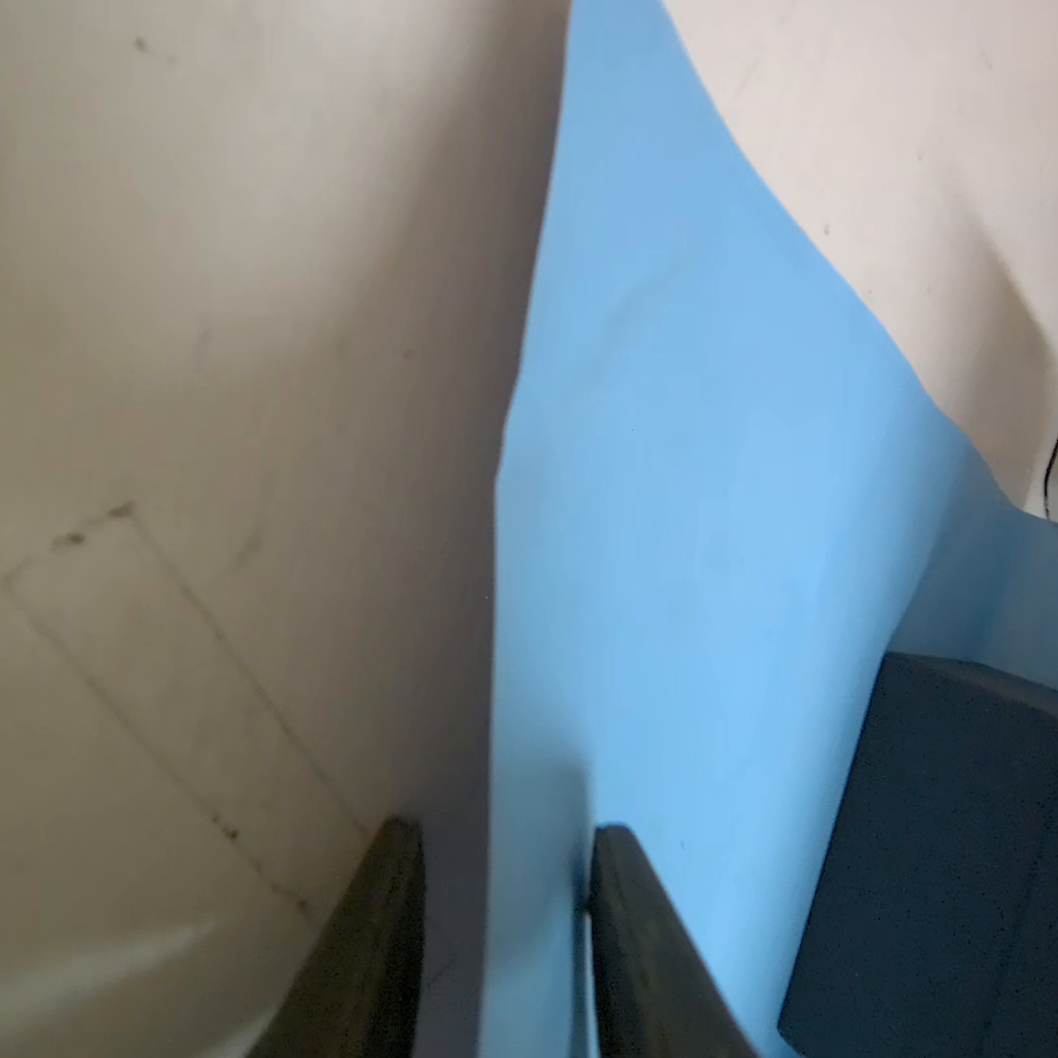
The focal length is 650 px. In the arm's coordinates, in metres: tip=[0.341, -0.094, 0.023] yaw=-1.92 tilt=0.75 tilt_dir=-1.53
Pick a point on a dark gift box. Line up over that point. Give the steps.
Dark gift box: pixel (995, 871)
Going straight down, the gripper lands at: (447, 818)
Offset right in the picture ~ 0.154 m
Offset up in the picture ~ -0.065 m
Picture right, in the arm's axes = (cos(yaw), sin(yaw)) = (cos(-1.92), sin(-1.92)) = (-0.342, -0.940)
Picture up, in the arm's axes = (-sin(yaw), cos(yaw)) = (0.940, -0.342)
Move = offset right * picture right + offset up * picture up = 0.154 * (-0.342, -0.940) + (-0.065) * (0.940, -0.342) = (-0.114, -0.123) m
New position = tip + move = (0.341, -0.094) + (-0.114, -0.123) = (0.227, -0.217) m
Distance to move = sqrt((-0.114)**2 + (-0.123)**2) = 0.168 m
Lined up before the move (within 0.02 m)? 0.168 >= 0.02, so no
